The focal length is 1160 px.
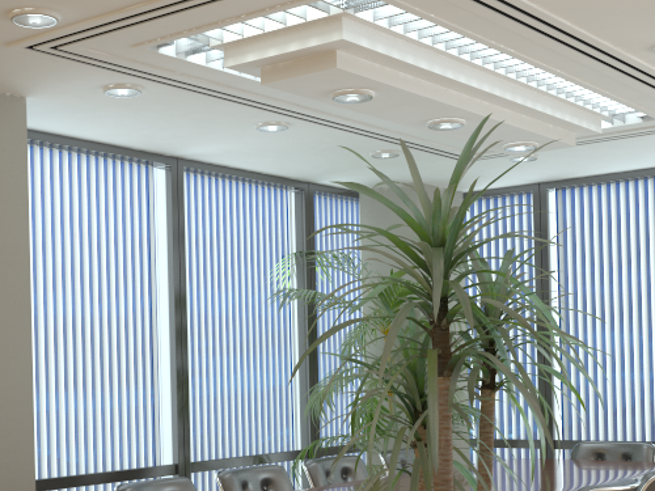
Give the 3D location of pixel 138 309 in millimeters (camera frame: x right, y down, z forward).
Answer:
(-1365, 463, 8282)

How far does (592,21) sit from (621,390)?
16.4 ft

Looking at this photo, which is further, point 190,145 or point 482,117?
point 190,145

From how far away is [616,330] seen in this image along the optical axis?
992cm

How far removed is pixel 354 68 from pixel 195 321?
360cm

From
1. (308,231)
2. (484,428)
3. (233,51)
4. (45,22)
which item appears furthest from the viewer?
(308,231)

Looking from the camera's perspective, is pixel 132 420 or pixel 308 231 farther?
pixel 308 231

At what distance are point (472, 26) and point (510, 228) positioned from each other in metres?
5.12

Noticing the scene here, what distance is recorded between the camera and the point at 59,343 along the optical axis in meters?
7.65

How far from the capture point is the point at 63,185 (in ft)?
25.6

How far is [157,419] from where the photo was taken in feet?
27.3

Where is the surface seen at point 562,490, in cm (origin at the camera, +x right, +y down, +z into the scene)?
(128, 134, 624)

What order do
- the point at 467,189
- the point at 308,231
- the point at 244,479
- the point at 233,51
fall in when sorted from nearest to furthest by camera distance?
1. the point at 233,51
2. the point at 244,479
3. the point at 308,231
4. the point at 467,189

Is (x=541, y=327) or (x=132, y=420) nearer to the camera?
(x=132, y=420)

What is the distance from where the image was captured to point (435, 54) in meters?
6.05

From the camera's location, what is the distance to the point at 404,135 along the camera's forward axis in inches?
317

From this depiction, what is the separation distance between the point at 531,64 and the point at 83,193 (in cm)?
327

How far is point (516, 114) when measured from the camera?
7033 millimetres

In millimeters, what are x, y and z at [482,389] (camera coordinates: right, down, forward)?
(405, 376, 3005)

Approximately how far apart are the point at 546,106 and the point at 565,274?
346cm

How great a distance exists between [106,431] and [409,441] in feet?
17.6

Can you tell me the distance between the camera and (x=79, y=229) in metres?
7.96

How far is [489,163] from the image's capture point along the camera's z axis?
30.4 feet
